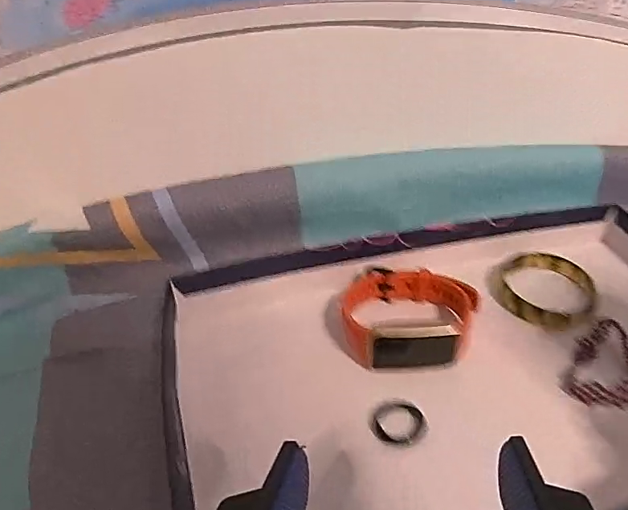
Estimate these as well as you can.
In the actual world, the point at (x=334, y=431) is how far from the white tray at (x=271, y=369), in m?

0.048

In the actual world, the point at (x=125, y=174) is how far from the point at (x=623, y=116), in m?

0.397

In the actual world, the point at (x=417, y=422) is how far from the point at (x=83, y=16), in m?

0.293

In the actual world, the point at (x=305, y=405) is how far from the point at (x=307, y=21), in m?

0.225

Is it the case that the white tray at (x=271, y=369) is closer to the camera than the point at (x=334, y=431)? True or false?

False.

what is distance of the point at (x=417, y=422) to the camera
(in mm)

201

